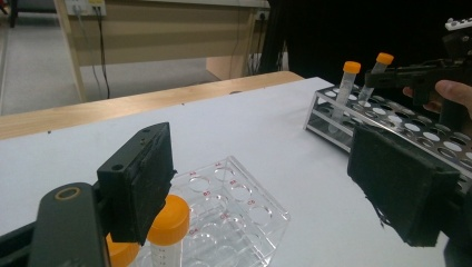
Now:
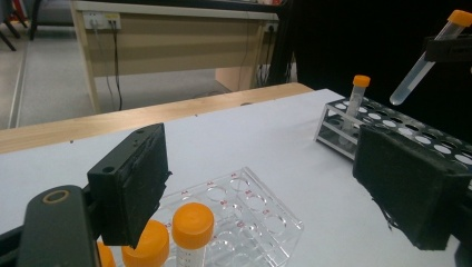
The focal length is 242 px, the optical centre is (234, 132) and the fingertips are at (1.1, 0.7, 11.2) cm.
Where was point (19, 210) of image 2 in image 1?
out of view
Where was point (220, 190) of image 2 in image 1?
[204, 181]
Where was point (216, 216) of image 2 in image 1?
[198, 208]
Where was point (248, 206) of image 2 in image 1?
[233, 197]
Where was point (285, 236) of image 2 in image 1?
[271, 227]
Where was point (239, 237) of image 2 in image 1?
[224, 229]
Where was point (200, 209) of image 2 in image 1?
[175, 202]
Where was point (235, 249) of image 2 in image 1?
[217, 242]
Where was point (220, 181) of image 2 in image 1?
[204, 172]
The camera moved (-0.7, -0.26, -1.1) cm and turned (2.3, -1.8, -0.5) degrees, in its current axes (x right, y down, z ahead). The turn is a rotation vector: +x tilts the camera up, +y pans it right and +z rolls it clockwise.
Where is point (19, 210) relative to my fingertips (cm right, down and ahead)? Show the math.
Same point in image 1: out of view, so can't triangulate
Depth by eye ≈ 24.0 cm
Right of the camera ≈ -21.6 cm
Down from the camera ≈ 7.8 cm
From the fingertips = (right, down, depth) - fingertips = (-21.6, 7.8, 24.0) - (1.1, 0.7, 11.2) = (-22.7, 7.1, 12.8) cm
Would closing now pinch that exact spot? no
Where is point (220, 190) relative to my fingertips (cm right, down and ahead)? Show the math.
Same point in image 1: (204, 181)
Lens distortion: small
Without the rotation = (204, 181) rotated by (-2.3, 1.8, 0.5) degrees = (211, 191)
Shift in x = 211 - 220 = -9 px, too small to triangulate
Depth by eye ≈ 20.6 cm
Right of the camera = (x - centre x) * depth / focal length = (220 - 234) * 20.6 / 242 = -1.2 cm
Down from the camera = (y - centre y) * depth / focal length = (190 - 132) * 20.6 / 242 = 4.9 cm
From the fingertips = (right, down, depth) - fingertips = (-1.2, 4.9, 20.6) - (1.1, 0.7, 11.2) = (-2.3, 4.2, 9.4) cm
Would closing now pinch that exact spot? no
